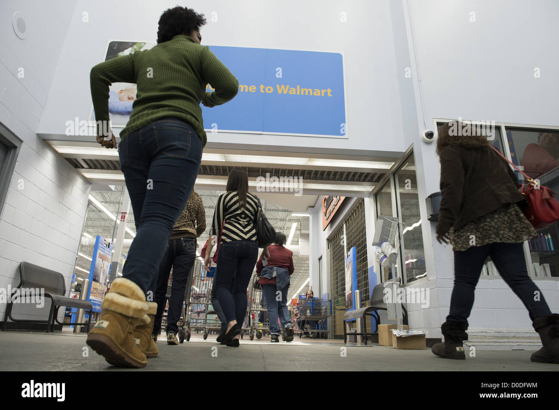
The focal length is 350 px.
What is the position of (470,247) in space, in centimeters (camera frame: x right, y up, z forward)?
(121, -27, 221)

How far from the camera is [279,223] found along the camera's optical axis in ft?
68.2

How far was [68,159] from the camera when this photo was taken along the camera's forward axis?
249 inches

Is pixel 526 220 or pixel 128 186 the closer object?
pixel 128 186

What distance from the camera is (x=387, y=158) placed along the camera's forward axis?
19.3 feet

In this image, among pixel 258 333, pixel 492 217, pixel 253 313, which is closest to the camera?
pixel 492 217

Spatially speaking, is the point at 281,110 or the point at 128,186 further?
the point at 281,110

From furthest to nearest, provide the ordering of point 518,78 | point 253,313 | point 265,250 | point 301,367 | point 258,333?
1. point 253,313
2. point 258,333
3. point 518,78
4. point 265,250
5. point 301,367

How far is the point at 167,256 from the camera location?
302 centimetres

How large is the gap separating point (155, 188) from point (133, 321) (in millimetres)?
506

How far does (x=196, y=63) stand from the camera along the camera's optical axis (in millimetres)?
1676

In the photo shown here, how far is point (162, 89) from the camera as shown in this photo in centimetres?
156

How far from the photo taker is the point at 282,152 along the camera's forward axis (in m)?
5.82

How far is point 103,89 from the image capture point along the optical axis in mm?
1682

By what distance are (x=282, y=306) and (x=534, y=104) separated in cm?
511

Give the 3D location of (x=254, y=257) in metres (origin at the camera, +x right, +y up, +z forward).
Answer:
(-0.23, -0.47, 3.16)

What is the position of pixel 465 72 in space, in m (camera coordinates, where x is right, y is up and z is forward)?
(3.05, 2.17, 5.73)

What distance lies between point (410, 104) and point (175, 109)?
5.02 metres

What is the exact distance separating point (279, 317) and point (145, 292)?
4.40 m

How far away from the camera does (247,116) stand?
577cm

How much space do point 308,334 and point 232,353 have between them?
8.42 metres

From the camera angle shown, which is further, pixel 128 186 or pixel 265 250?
pixel 265 250

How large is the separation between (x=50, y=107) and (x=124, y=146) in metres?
5.31
